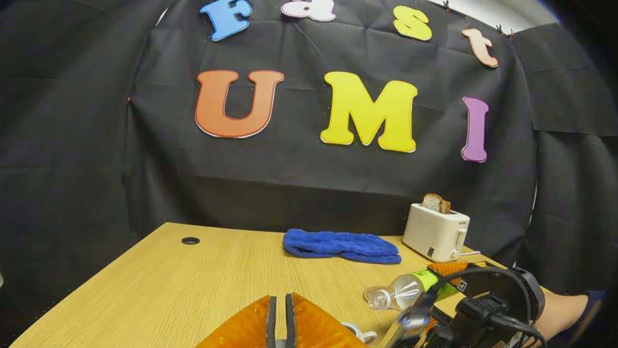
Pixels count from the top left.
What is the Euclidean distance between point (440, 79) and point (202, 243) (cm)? Best guess: 107.6 cm.
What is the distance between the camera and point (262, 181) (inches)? 29.7 in, roughly.
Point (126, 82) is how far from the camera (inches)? Around 24.5 in.
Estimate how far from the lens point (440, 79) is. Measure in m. I'd say 0.793 m.
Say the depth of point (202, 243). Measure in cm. Roughly 58.3 cm from the viewpoint.
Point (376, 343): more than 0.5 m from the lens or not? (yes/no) no
